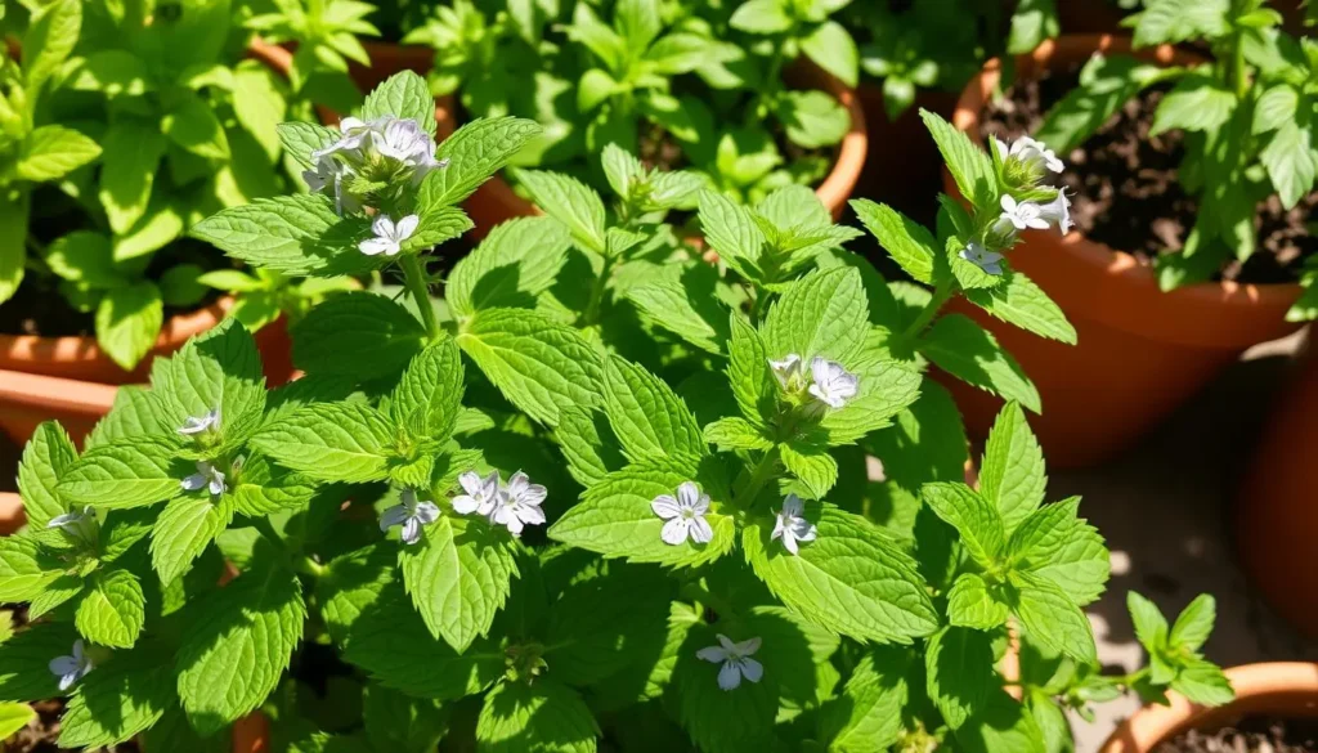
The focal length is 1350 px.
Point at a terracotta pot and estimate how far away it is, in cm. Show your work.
Pixel: (1111, 313)
Opposite edges: (1040, 48), (1143, 431)
Size in the image = √((1143 - 1040)² + (431 - 48)²) = 397 px
Actual size ≈ 21.0 cm
Distance from the camera = focal length · actual size / size in the image = 1350 · 21.0 / 397 = 71.4 cm
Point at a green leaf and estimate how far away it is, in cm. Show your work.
Pixel: (846, 579)
Opposite edges: (743, 536), (937, 619)
Size in the image = √((937 - 743)² + (619 - 536)²) = 211 px
Actual size ≈ 6.8 cm
Distance from the camera = focal length · actual size / size in the image = 1350 · 6.8 / 211 = 43.5 cm
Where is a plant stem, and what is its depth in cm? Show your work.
Pixel: (420, 292)
Opposite edges: (407, 255), (436, 339)
Size in the image = √((436 - 407)² + (339 - 255)²) = 89 px
Actual size ≈ 3.1 cm
Distance from the camera = focal length · actual size / size in the image = 1350 · 3.1 / 89 = 47.0 cm
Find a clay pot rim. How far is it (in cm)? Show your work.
Pixel: (1079, 240)
Opposite edges: (999, 58), (1231, 306)
Size in the image = √((1231 - 999)² + (306 - 58)²) = 340 px
Actual size ≈ 16.9 cm
Distance from the camera = focal length · actual size / size in the image = 1350 · 16.9 / 340 = 67.1 cm
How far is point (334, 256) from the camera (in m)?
0.443
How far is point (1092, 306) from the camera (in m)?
0.685
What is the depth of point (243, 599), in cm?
46.3
